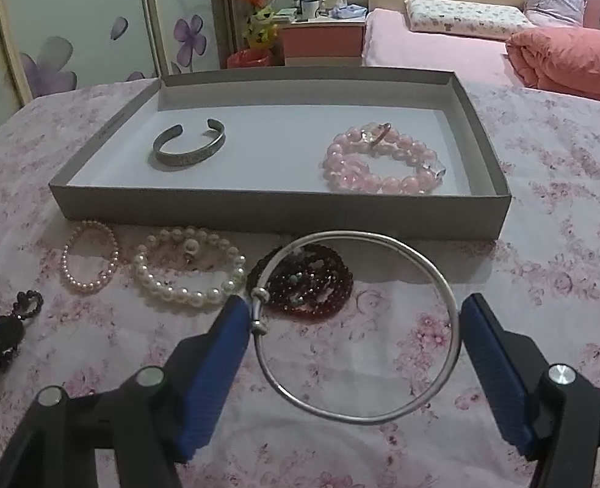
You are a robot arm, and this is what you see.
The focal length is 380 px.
What is the depth value of the silver cuff located at <189, 145>? Report lengths in cm. Just the number.
=> 32.2
Does the surface at <240, 444> fall at a range of less than 30 cm from the camera?
=> yes
what is the distance from camera to the surface at <448, 212> minus the distance to the surface at <204, 355>
Report lengths in cm. Just the number.
=> 10.6
camera to the surface at <456, 420> distance pls
Report lengths in cm. Just the number.
=> 14.0
Is the surface at <335, 241> more than 30 cm from where the picture was taken?
=> no
What's the depth of the surface at <492, 284> in this frame? Report lengths in cm. Just the number.
=> 18.8
What's the depth to the surface at <524, 432>? Report lengths in cm. Just the number.
=> 6.1
